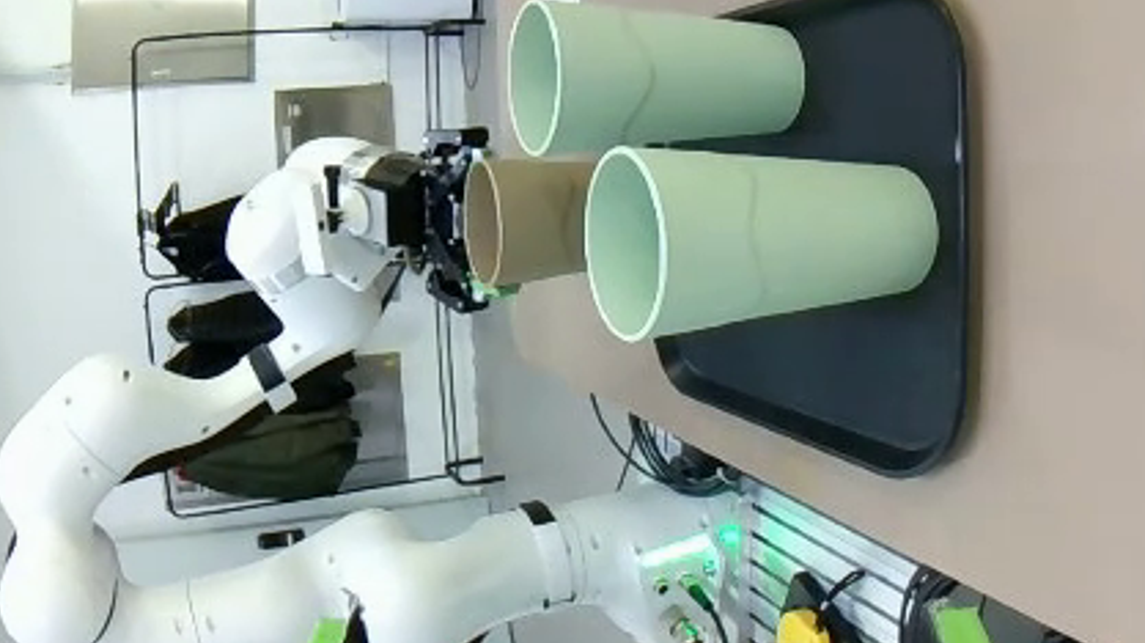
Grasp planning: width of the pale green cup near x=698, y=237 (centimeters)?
7.1 cm

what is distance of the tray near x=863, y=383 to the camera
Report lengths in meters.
0.550 m

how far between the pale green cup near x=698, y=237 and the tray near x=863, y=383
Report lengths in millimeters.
186 mm

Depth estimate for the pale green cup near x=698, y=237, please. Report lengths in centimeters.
41.1 cm

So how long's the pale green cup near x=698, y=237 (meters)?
0.172 m

